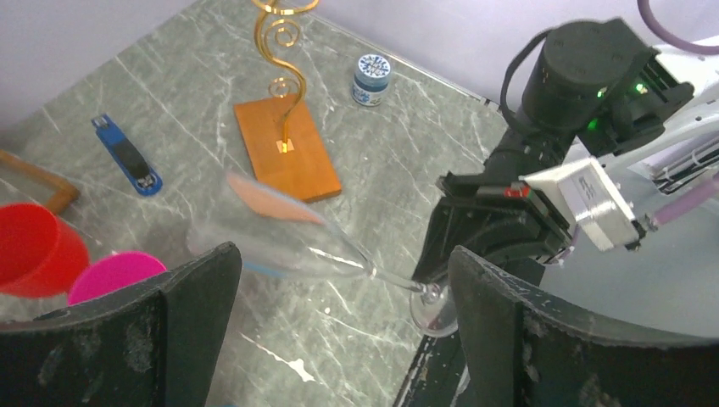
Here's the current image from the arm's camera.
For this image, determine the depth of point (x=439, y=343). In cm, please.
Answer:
50.9cm, roughly.
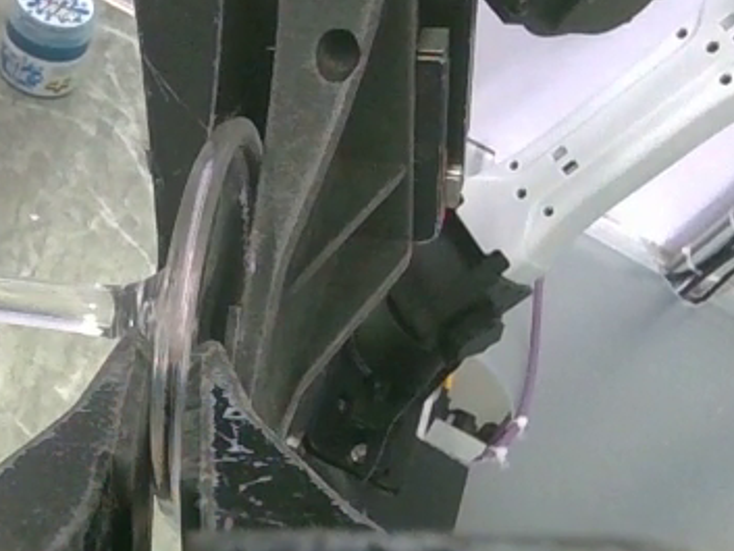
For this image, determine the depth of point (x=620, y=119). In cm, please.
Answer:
51.0cm, roughly.
